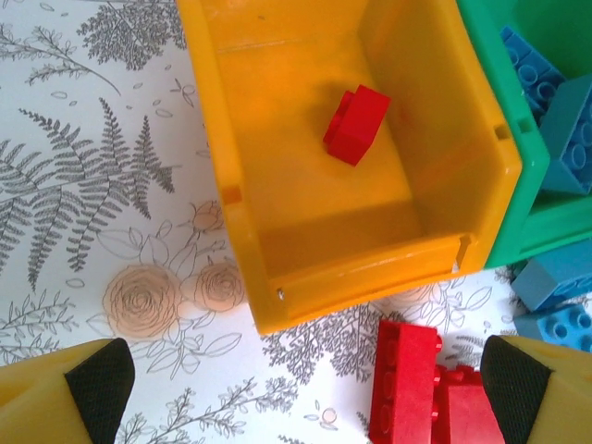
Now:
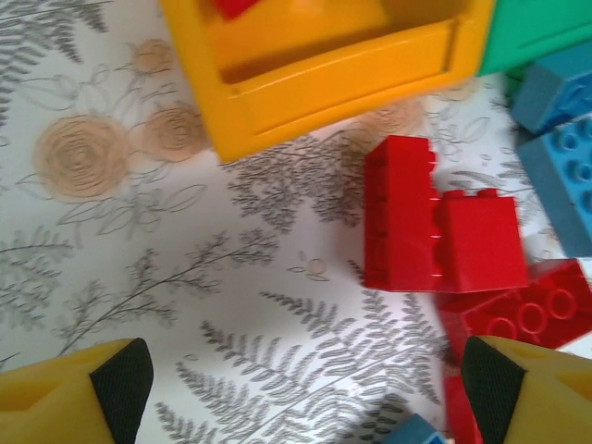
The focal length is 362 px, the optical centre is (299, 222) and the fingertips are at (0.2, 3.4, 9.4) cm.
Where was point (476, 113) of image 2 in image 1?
[482, 283]
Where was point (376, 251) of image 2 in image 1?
[382, 412]
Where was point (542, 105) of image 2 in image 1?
[540, 294]
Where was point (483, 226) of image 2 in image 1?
[475, 411]
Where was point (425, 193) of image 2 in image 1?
[429, 376]
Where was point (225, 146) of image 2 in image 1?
[264, 326]
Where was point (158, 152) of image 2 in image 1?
[205, 301]
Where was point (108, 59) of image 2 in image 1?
[172, 216]
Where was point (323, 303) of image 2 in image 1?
out of view
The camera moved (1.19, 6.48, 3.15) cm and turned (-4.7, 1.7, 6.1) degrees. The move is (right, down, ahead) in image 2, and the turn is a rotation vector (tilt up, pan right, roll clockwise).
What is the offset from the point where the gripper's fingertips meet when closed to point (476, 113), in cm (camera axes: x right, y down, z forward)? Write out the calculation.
In image 1: (482, 283)
Lens distortion: small
Without the rotation = (482, 283) rotated by (4.7, -1.7, -6.1) degrees = (471, 234)
Disparity in y = 234 - 113 = 121 px
Pixels from centre = 234 - 222 = 12 px
Depth = (focal length * move down - pixels from centre * move ahead) / disparity = (362 * 6.48 - 12 * 3.15) / 121 = (2345.76 - 37.8) / 121 = 2307.96 / 121 = 19.1 cm
Right of the camera ~ 9.5 cm
Down from the camera ~ -5.8 cm
From the fingertips = (right, down, depth) - fingertips = (9.5, -5.8, 19.1) - (0.2, 3.4, 9.4) = (9.3, -9.2, 9.7) cm
Between the fingers? no
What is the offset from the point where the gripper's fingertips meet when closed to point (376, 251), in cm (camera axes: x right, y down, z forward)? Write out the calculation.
In image 1: (382, 412)
Lens distortion: small
Without the rotation = (382, 412) rotated by (4.7, -1.7, -6.1) degrees = (385, 366)
Disparity in y = 366 - 251 = 115 px
Pixels from centre = 366 - 222 = 144 px
Depth = (focal length * move down - pixels from centre * move ahead) / disparity = (362 * 6.48 - 144 * 3.15) / 115 = (2345.76 - 453.6) / 115 = 1892.16 / 115 = 16.5 cm
Right of the camera = (x - centre x) * depth / focal length = (376 - 299) * 16.5 / 362 = 3.5 cm
Down from the camera = (y - centre y) * depth / focal length = (251 - 222) * 16.5 / 362 = 1.3 cm
From the fingertips = (right, down, depth) - fingertips = (3.5, 1.3, 16.5) - (0.2, 3.4, 9.4) = (3.3, -2.1, 7.1) cm
Between the fingers? no
